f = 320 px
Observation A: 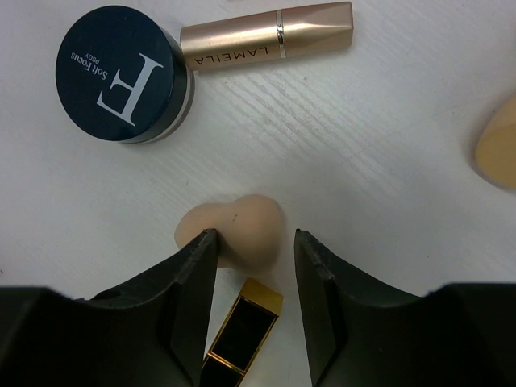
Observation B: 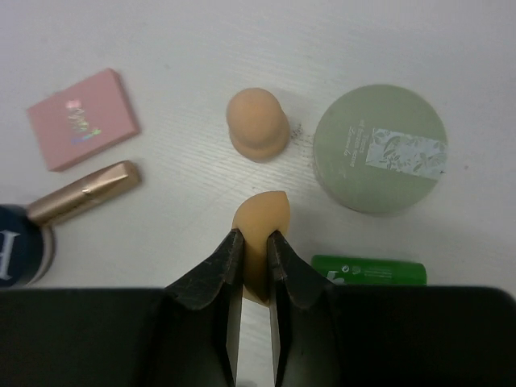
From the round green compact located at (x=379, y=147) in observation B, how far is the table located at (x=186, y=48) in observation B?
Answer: 152mm.
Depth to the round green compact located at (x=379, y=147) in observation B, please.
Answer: 183mm.
